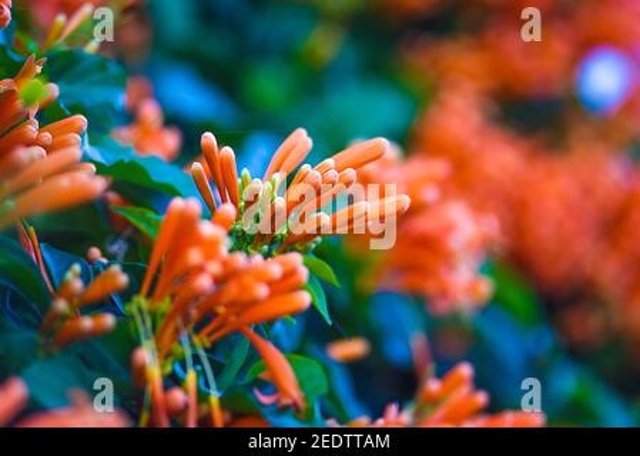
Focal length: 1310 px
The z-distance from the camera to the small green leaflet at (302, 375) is 51.2 cm.
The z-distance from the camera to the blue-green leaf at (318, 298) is 49.8 cm.
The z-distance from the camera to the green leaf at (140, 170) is 52.9 cm.
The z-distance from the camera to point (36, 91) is 45.7 cm.
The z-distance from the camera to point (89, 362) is 48.4 cm.
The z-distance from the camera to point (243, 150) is 68.9 cm.
